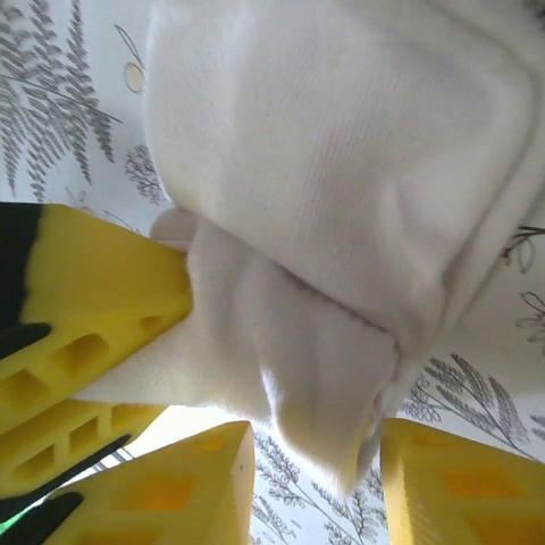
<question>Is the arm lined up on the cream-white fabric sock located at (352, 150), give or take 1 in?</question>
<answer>No</answer>
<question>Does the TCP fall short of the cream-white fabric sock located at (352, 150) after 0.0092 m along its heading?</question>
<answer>Yes</answer>
